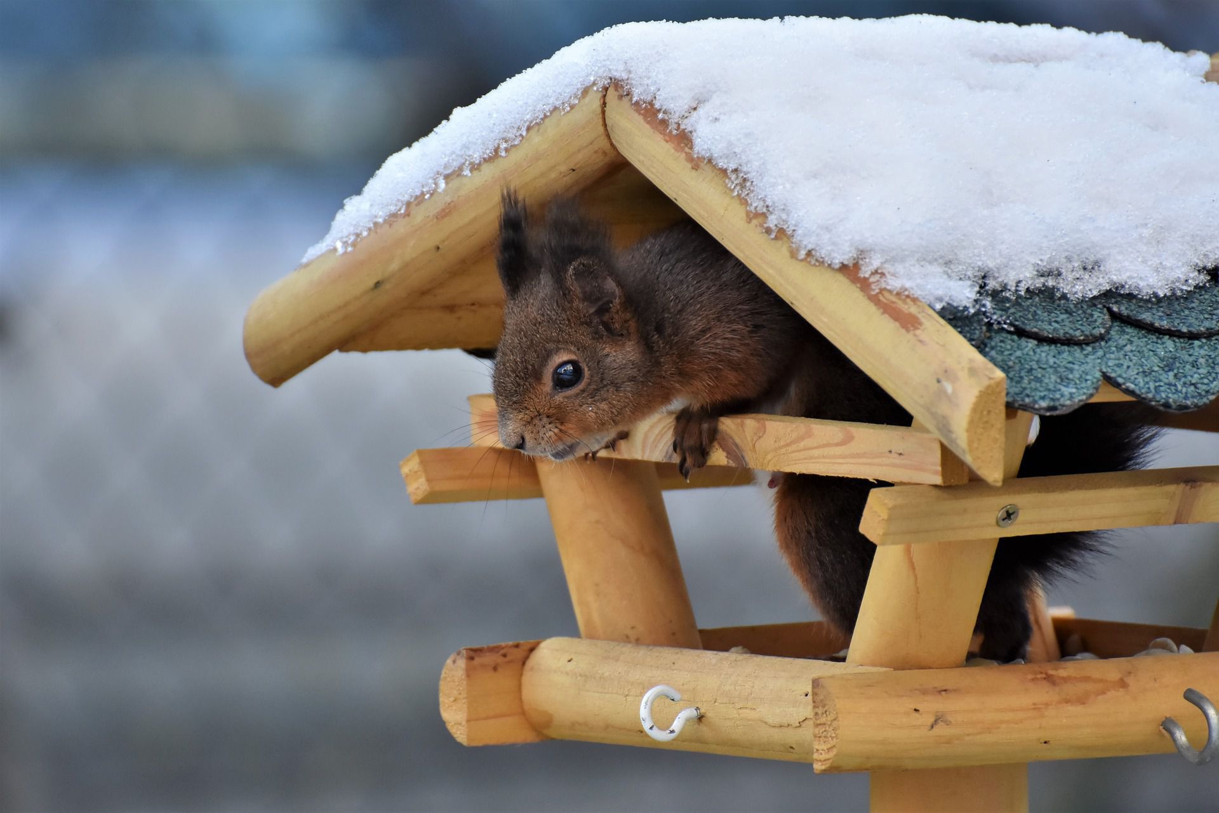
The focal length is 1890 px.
[request] From this vantage point, how far off is the squirrel located at (722, 367) (cm)? Just the number.
[reply] 61.5
[request] Depth ordering question: the wooden plank located at (788, 446) in front of the wooden post located at (619, 552) relative to the camera? Answer yes or no.
[reply] yes
[request] What's the 3D distance the wooden plank located at (788, 446) to the spot at (1139, 342) (cm)? Just the number.
[reply] 10.7
[request] The spot at (920, 295) nearer to the lens than the spot at (439, 177)? Answer yes or no.
[reply] yes
[request] What depth does the camera see the spot at (1139, 342) at (cm)? Just the number.
[reply] 50.6
[request] Between the wooden post located at (619, 552) and the squirrel located at (722, 367), what's the distance (cm)? Just the number.
[reply] 9.8
[request] What depth would a depth sensor at the camera report for the spot at (1000, 308) (cm)? Just the number.
[reply] 50.0
